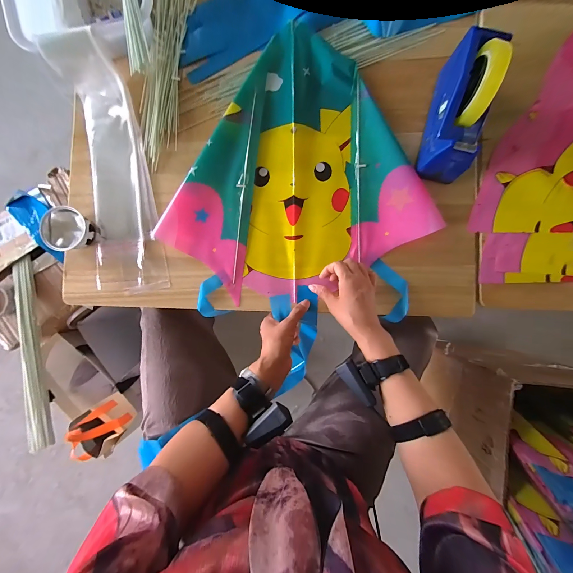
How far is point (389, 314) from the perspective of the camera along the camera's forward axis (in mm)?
495

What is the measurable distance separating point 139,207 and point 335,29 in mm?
506

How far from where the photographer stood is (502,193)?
482 millimetres

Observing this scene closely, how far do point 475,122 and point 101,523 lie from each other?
0.721 metres

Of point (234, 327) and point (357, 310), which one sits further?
point (234, 327)

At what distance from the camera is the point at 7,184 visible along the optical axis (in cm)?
117.6

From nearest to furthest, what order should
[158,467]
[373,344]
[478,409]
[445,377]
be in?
1. [158,467]
2. [373,344]
3. [478,409]
4. [445,377]

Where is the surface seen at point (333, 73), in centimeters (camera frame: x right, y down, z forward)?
(9.0, -40.7, 50.2)

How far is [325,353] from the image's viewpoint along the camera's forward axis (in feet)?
3.411

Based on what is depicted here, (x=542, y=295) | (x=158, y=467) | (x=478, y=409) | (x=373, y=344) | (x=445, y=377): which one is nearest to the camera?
(x=158, y=467)

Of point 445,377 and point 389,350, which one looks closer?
point 389,350

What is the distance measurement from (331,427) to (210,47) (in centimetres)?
77.5

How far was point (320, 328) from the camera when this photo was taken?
105.2 centimetres

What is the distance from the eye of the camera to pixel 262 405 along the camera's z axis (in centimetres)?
38.0

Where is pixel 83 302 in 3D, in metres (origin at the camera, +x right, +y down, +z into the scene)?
(-0.389, 0.031, 0.505)

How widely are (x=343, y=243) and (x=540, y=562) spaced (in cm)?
65.7

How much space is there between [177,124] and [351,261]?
429 millimetres

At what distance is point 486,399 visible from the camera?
624mm

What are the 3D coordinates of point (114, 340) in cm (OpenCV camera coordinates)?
(-61.8, 19.4, 94.5)

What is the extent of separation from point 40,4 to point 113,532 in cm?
87.7

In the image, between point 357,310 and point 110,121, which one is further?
point 110,121

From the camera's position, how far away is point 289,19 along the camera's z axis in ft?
1.625

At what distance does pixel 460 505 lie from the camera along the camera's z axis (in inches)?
11.17
